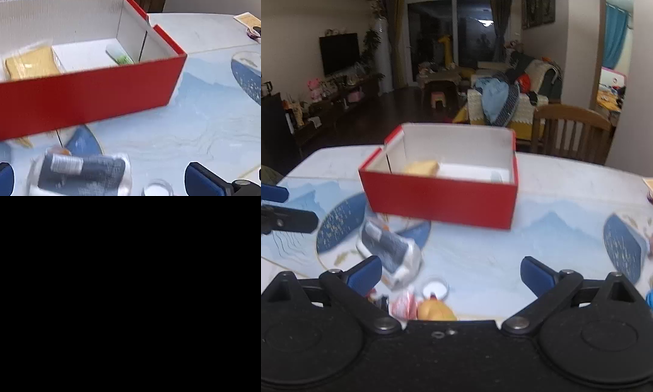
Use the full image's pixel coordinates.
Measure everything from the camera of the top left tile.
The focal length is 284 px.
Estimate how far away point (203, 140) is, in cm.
42.4
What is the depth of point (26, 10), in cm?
46.4
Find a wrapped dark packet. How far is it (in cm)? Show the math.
Location: (81, 185)
Edge pixels: (28, 178), (130, 190)
Size in the image = sqrt((130 - 28)^2 + (190 - 178)^2) = 103 px
Physical size ≈ 11.8 cm
Depth = focal length * physical size / size in the image = 284 * 11.8 / 103 = 32.5 cm
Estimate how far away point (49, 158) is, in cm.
29.0
